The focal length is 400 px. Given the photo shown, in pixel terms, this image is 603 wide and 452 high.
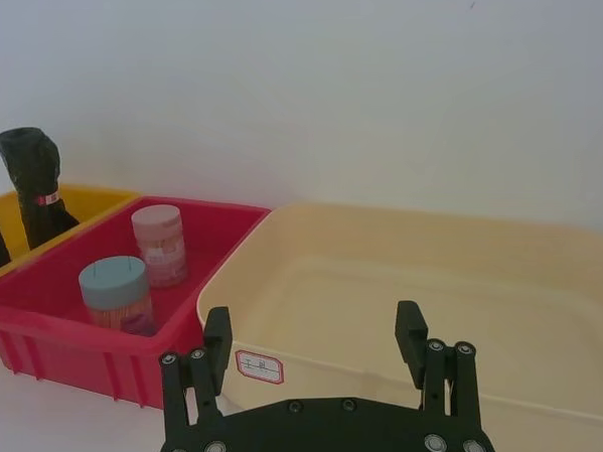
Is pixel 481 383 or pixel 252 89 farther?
pixel 252 89

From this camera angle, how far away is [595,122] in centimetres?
35.9

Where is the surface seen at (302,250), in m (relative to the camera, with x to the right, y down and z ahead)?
(0.001, 0.029, 0.473)

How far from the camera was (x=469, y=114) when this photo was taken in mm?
388

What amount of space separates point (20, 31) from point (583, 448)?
2.151ft

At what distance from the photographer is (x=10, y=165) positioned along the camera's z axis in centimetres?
40.5

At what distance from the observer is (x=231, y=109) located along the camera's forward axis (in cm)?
45.0

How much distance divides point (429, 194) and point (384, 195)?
0.159 ft

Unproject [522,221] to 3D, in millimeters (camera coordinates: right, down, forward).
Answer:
(228, -4, 407)

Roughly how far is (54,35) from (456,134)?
47.3 centimetres

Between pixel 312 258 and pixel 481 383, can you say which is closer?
pixel 481 383

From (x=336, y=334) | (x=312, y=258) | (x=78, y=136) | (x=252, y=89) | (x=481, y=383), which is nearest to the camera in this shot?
(x=481, y=383)

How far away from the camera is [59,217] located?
450 millimetres

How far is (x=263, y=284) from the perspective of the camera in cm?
41.3

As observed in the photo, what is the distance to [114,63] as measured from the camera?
1.515 ft

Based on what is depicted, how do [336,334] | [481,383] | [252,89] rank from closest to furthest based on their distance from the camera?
[481,383]
[336,334]
[252,89]

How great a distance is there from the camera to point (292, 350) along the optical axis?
0.354 meters

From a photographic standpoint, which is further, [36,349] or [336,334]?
[336,334]

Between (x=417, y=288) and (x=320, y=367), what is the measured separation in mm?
239

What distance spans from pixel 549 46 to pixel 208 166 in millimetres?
370

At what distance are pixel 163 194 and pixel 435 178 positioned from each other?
13.31 inches

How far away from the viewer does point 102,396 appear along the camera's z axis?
0.306 m

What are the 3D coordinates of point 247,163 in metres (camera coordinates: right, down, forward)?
(-0.065, -0.074, 0.473)
